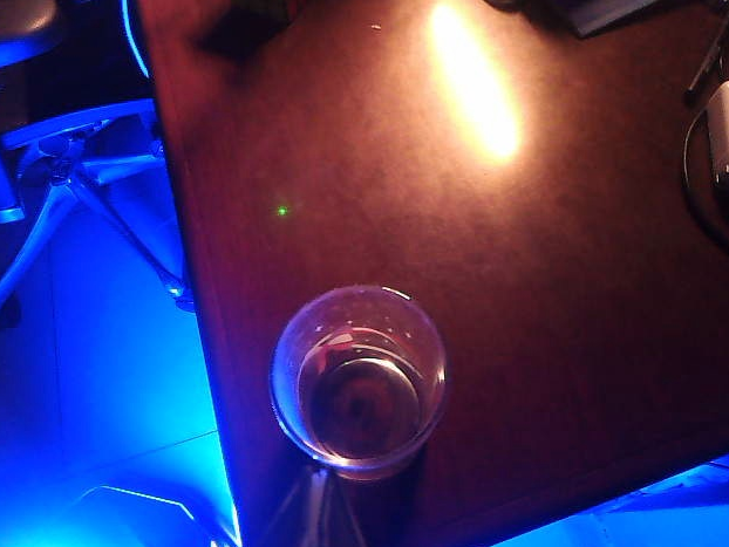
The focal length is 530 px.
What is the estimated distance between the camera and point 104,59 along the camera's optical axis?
0.80m

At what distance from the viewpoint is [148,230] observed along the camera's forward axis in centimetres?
125.7

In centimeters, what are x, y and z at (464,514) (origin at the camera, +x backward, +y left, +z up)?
(-28.8, -5.4, -13.0)

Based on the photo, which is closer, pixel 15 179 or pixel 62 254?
pixel 15 179

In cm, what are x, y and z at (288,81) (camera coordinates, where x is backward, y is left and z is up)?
(-42.6, 6.0, 15.4)

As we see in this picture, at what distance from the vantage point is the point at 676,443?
0.30 metres

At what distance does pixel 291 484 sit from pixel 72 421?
3.223 feet

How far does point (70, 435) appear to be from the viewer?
107.7 cm

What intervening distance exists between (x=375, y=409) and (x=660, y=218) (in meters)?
0.23

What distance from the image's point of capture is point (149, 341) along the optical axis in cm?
115.1

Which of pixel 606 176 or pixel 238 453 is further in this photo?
pixel 606 176

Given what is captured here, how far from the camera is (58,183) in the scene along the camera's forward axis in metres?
1.04

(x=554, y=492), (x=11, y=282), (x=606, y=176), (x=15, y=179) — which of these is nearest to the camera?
(x=554, y=492)

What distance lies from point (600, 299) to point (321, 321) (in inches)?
7.44

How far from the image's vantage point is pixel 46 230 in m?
1.15

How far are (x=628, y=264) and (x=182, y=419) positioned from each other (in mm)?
954

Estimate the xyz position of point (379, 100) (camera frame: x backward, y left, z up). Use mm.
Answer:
(-416, -11, 136)

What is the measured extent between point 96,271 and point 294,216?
3.329 ft

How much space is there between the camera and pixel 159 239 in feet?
4.08

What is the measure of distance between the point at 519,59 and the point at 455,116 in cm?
8.0

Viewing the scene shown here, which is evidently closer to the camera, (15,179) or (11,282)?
(15,179)

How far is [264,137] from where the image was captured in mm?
403

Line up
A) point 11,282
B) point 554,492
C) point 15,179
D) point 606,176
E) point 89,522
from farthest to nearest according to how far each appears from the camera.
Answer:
point 11,282
point 89,522
point 15,179
point 606,176
point 554,492
